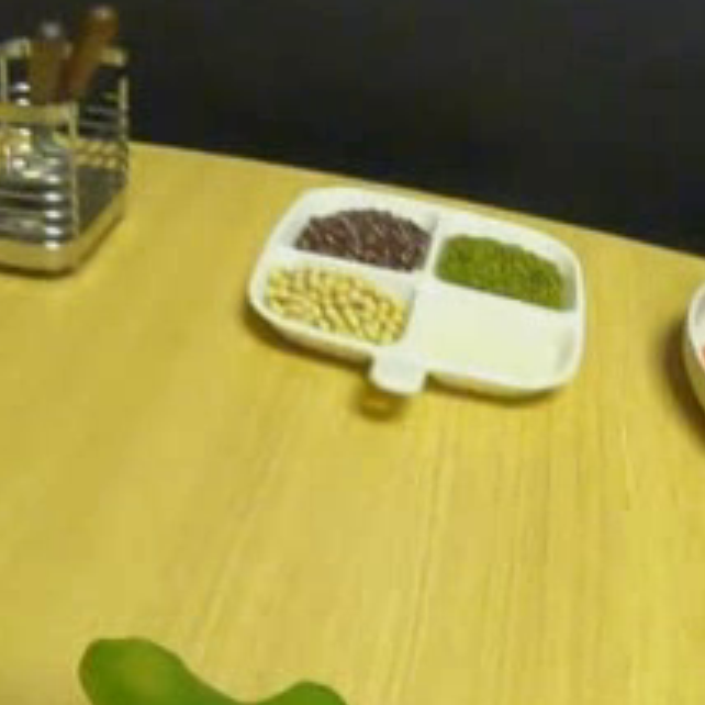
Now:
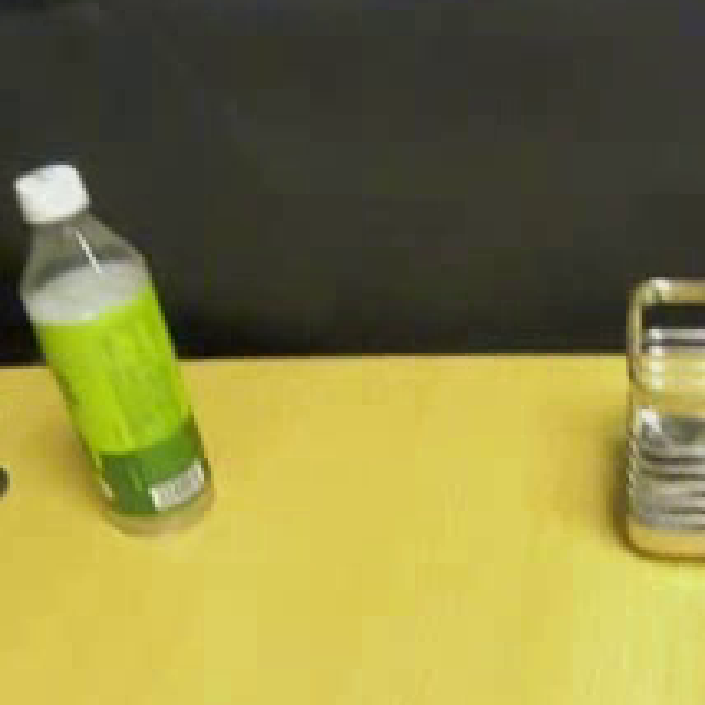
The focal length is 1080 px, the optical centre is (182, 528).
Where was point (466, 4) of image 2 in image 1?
out of view
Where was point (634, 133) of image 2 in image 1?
out of view
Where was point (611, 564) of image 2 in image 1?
out of view
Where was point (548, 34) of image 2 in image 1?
out of view
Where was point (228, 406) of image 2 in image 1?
out of view
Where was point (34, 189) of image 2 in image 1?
out of view
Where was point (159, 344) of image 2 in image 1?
out of view
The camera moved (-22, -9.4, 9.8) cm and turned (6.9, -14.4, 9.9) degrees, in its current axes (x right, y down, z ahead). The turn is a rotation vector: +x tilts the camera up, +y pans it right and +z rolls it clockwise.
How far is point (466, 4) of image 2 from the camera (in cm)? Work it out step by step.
Same point in image 1: out of view, so can't triangulate
Depth by eye ≈ 52.7 cm
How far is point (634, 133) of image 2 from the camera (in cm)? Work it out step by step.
Same point in image 1: out of view, so can't triangulate
Depth by eye ≈ 55.2 cm
